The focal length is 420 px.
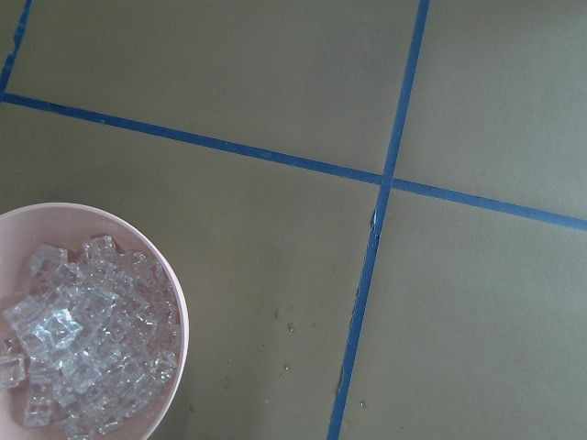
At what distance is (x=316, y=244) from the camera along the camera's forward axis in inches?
16.09

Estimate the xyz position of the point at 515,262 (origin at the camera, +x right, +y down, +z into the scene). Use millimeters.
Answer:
(211, 42, 405)

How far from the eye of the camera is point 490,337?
0.397 meters

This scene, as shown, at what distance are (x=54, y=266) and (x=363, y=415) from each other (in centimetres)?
30.8

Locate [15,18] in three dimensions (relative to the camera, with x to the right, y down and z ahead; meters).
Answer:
(-0.293, -0.210, 0.442)

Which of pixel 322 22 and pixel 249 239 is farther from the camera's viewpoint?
pixel 322 22

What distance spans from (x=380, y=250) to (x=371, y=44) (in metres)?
0.210

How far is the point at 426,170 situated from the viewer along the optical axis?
0.416 metres

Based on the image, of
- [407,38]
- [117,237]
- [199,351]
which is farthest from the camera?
[407,38]

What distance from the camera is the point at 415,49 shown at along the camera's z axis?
16.99 inches

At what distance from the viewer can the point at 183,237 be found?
0.411 meters

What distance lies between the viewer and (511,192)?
0.413 metres

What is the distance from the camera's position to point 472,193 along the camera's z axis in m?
0.413

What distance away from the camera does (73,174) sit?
420 millimetres

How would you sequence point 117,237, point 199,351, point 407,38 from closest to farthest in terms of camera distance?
point 117,237
point 199,351
point 407,38

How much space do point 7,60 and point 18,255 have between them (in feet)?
0.709

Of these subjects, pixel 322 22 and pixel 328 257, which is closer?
pixel 328 257

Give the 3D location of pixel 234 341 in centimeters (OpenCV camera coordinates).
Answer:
(-5.7, 11.6, 39.8)

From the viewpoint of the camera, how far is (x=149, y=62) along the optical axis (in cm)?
43.4

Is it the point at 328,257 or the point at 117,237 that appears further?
the point at 328,257

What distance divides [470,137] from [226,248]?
0.868 feet

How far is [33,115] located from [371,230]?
0.358m

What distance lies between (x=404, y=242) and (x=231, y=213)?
0.169 m
